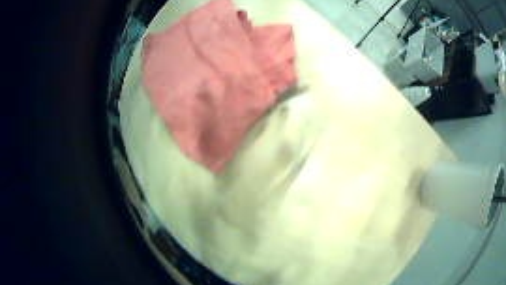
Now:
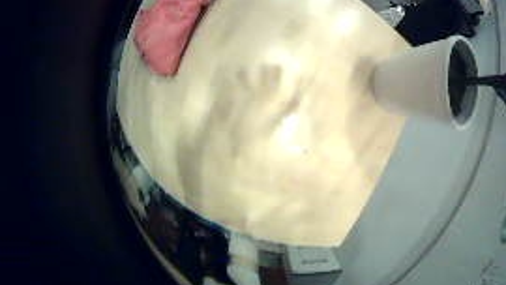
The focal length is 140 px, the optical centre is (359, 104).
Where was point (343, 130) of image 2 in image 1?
[391, 229]
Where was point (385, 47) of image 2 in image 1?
[432, 155]
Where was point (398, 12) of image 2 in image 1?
[424, 92]
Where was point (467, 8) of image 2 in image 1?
[486, 89]
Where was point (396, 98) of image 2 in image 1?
[443, 209]
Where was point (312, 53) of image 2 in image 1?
[378, 169]
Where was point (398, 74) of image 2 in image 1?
[448, 192]
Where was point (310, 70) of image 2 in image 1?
[375, 184]
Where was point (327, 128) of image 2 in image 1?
[379, 230]
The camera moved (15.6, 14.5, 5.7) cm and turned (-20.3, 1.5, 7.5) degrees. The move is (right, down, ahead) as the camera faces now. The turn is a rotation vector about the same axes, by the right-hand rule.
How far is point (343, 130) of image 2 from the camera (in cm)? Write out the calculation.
Match in image 1: (391, 229)
Lens distortion: too large to triangulate
Estimated depth ≈ 35.1 cm
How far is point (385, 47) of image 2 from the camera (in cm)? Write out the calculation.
Match in image 1: (432, 155)
Lens distortion: too large to triangulate
Estimated depth ≈ 38.5 cm
